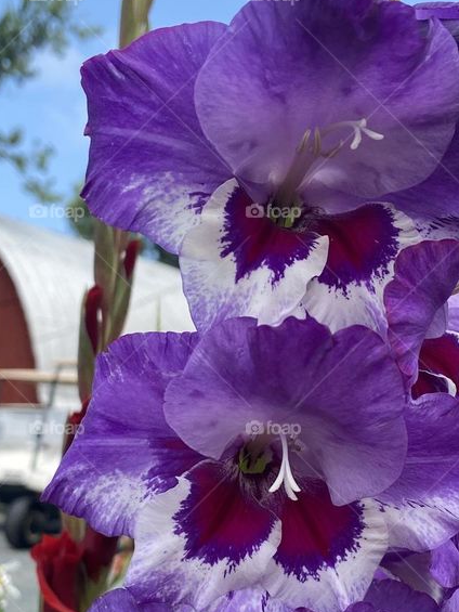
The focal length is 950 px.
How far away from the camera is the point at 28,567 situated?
9.24 m

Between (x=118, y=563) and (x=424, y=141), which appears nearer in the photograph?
(x=424, y=141)

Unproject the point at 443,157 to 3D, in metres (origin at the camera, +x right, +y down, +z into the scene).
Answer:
(0.17, -0.11, 0.73)

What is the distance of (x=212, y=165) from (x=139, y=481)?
253 millimetres

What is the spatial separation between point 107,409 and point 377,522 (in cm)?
22

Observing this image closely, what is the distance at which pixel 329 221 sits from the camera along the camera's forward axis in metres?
0.75

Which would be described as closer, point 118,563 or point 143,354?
point 143,354

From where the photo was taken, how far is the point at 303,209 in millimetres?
755

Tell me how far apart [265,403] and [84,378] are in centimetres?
50

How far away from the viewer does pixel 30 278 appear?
71.6 ft

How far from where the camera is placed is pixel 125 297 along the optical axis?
113 centimetres

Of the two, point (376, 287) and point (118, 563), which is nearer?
point (376, 287)

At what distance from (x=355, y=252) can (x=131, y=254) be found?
0.51 metres

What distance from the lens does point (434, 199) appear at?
29.0 inches

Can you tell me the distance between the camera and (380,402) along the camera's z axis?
65 centimetres

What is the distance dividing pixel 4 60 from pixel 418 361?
68.4ft

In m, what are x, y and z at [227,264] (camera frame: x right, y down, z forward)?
(0.00, -0.03, 0.72)

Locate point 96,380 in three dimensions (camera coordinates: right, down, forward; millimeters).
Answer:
(-101, 57, 719)

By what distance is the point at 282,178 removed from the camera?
751mm

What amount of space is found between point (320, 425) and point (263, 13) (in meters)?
0.30

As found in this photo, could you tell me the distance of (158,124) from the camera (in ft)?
2.42
